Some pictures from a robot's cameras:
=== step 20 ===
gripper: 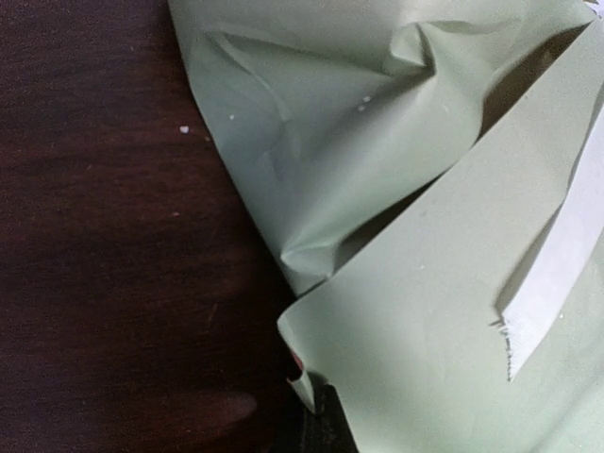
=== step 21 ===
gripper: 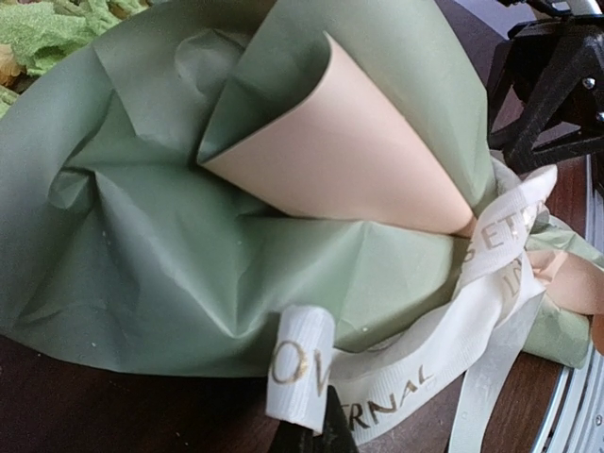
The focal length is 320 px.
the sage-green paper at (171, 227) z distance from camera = 7.7 cm
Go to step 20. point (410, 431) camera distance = 9.1 cm
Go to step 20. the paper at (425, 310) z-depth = 8.3 cm
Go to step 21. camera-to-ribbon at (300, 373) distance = 6.1 cm
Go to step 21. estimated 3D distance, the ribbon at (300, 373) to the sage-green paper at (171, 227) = 4.8 cm
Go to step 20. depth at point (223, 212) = 9.3 cm
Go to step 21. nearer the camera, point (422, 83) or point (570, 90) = point (422, 83)
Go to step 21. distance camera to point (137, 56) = 6.9 cm
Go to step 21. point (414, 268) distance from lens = 10.9 cm
